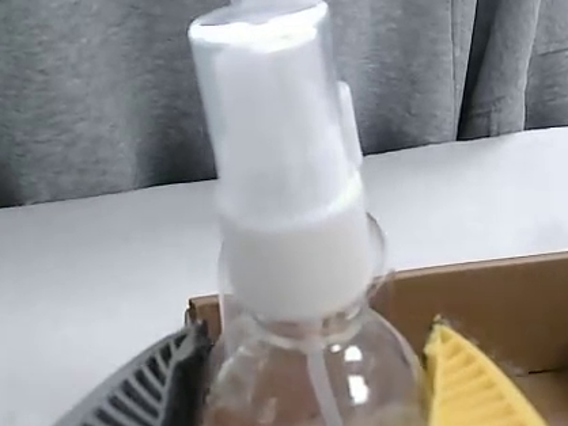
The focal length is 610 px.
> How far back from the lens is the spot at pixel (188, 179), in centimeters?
Approx. 35.4 centimeters.
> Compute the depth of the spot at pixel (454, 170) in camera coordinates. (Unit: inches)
Approx. 14.2 inches.
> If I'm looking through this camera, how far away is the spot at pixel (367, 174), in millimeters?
Approx. 356 millimeters.
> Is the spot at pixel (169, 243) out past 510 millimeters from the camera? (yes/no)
No.
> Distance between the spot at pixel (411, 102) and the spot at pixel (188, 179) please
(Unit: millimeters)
Approx. 143 millimeters.
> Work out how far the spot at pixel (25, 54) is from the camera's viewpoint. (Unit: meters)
Approx. 0.280 meters.
